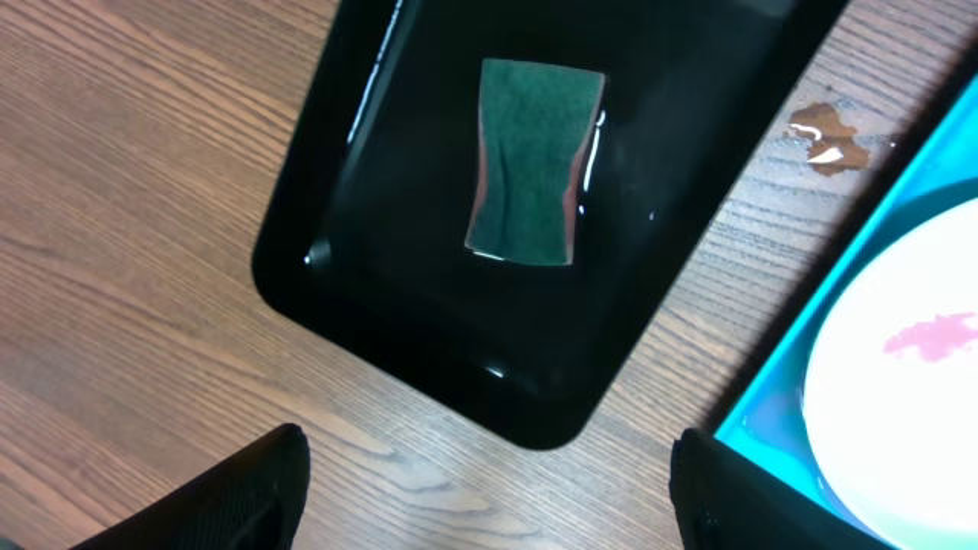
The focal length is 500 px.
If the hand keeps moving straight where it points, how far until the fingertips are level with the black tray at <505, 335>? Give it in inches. 6.4in
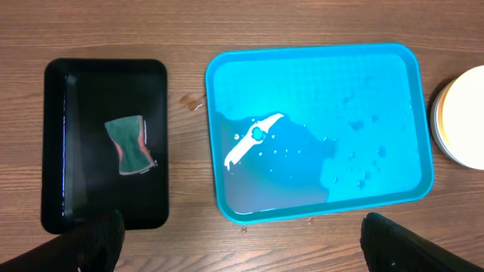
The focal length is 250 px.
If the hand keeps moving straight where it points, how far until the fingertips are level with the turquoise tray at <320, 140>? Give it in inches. 13.3in
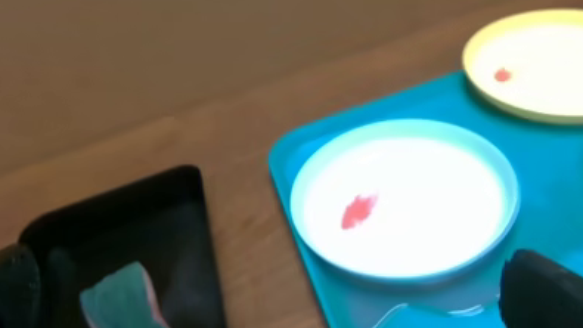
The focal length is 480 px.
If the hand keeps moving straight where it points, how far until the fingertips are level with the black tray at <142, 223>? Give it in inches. 12.1in
